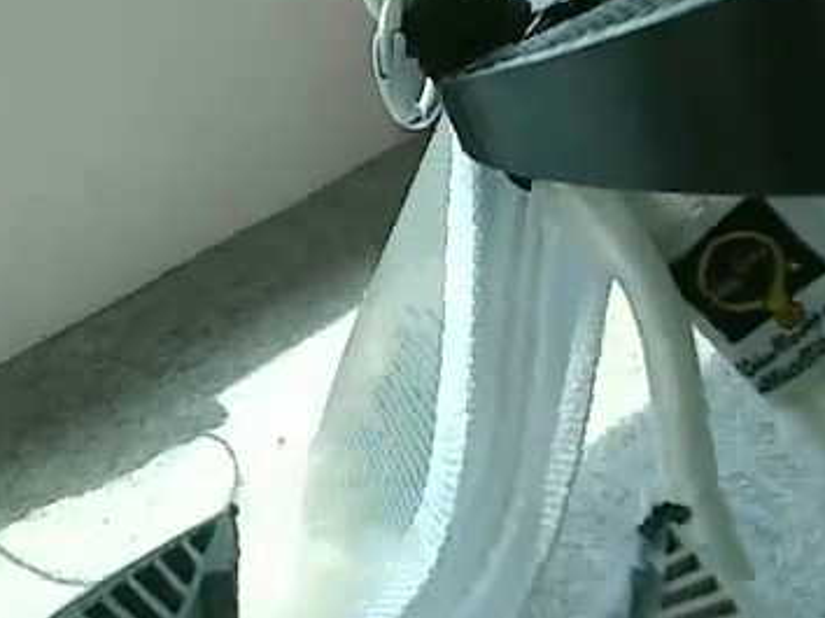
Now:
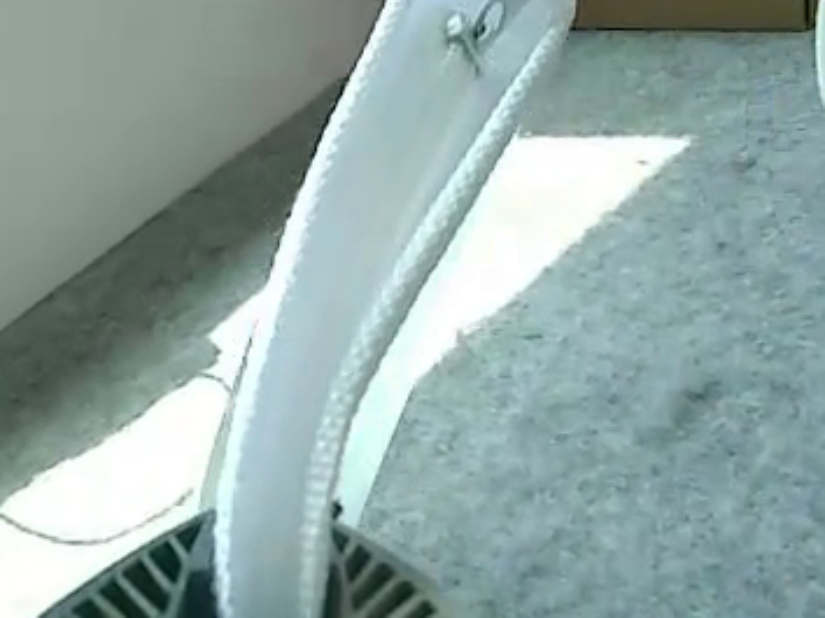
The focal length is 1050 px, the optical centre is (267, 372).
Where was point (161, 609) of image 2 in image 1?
on the gripper
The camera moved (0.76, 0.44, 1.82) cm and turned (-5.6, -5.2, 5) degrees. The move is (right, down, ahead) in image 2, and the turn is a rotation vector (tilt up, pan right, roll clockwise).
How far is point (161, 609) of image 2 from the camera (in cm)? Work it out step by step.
Match in image 1: it moves with the camera, so can't triangulate
Depth by eye: about 11.5 cm
